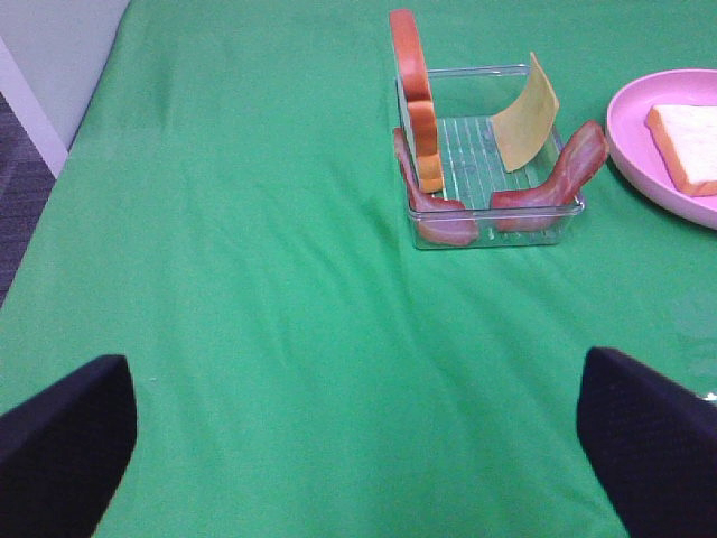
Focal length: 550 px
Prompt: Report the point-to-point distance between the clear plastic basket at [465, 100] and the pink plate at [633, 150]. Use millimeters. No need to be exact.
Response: 168

